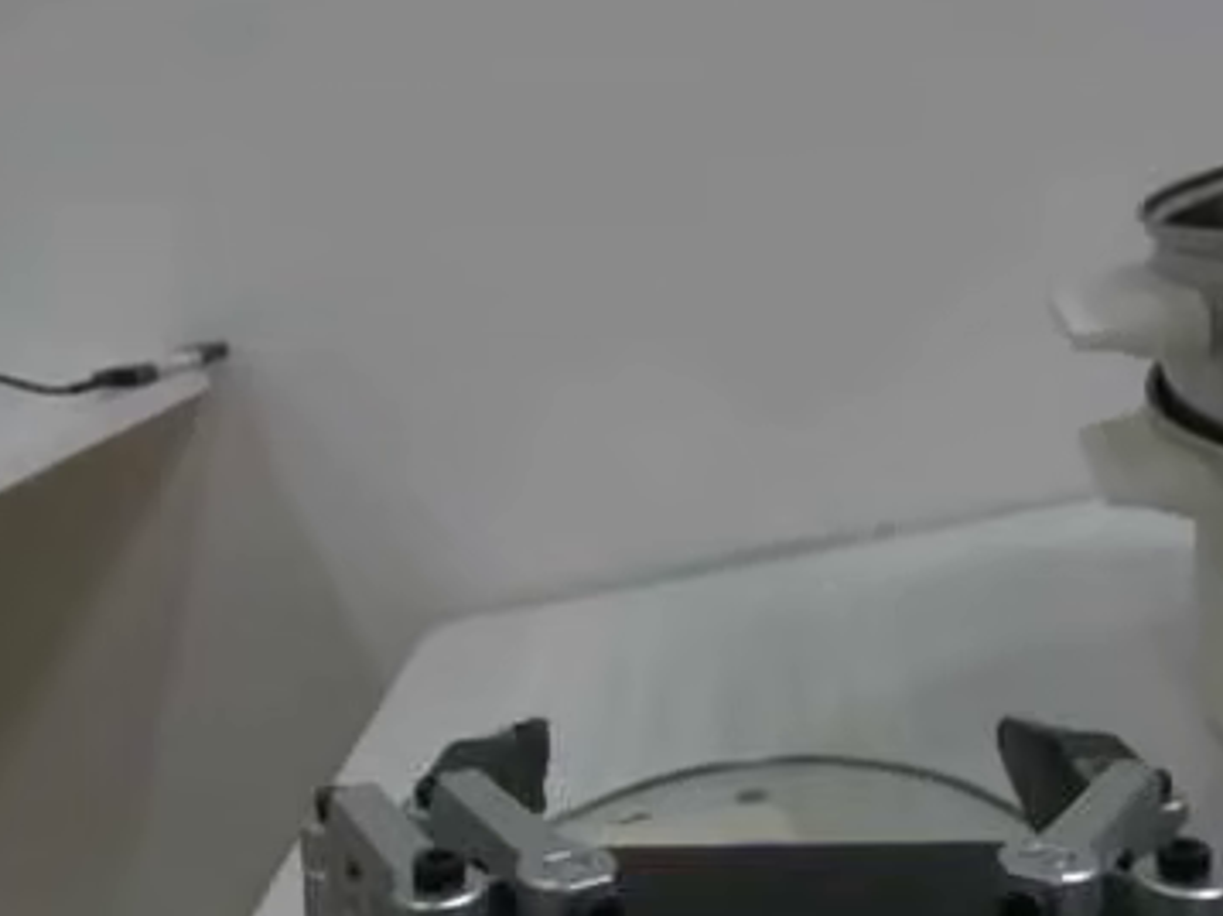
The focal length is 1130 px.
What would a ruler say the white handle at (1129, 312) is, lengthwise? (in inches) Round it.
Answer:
Approximately 2 inches.
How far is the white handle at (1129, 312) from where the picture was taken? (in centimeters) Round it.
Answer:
It's 39 centimeters away.
